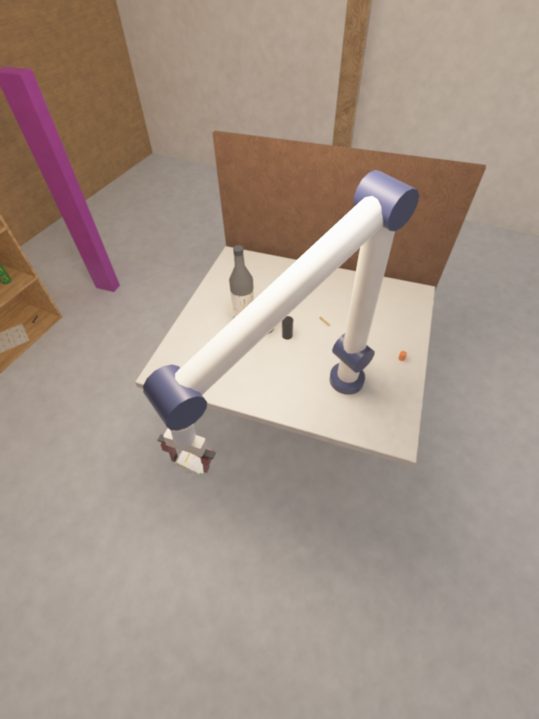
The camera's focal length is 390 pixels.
How distant is the box seen at x=189, y=464 from the cylinder seen at x=287, y=328? Give it in feet.

1.8 feet

The spot at pixel x=404, y=319 and the bottle seen at x=241, y=283: distance? Give it in feet.

1.9 feet

Guess how far the bottle seen at x=241, y=283 is from the lens. Give it in feet.

3.9 feet

How far would I have to move to get from the spot at pixel x=290, y=318 to the spot at pixel x=241, y=303 in a straight line? Give it in feet.

0.5 feet

Determine whether the box seen at x=189, y=464 or the cylinder seen at x=287, y=328 is closer to the camera.

the box

Of the spot at pixel x=293, y=578 and the spot at pixel x=416, y=177, which has the smaller depth?

the spot at pixel x=416, y=177

If I'm looking through this camera, how far away is the spot at pixel x=404, y=319? Give it in feet.

4.5 feet

By how much does the camera's distance to the spot at pixel x=241, y=303 exceed its distance to the spot at pixel x=170, y=449? Give it in feet.

1.3 feet

